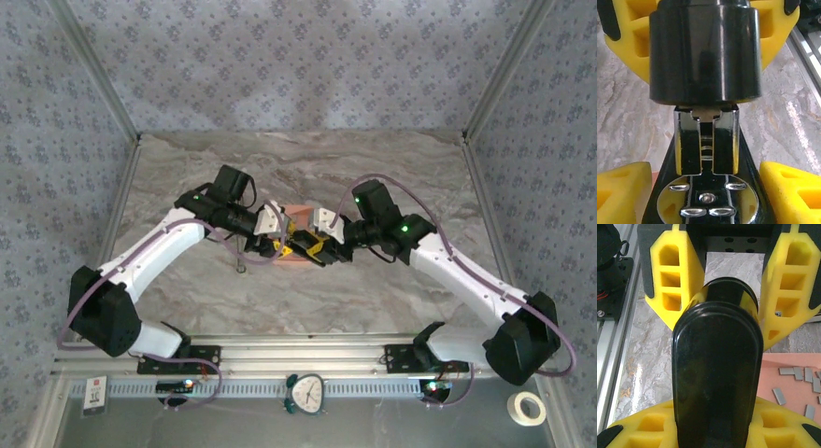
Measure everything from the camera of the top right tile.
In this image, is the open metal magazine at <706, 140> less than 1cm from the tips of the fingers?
No.

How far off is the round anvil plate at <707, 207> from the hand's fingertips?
0.025m in a straight line.

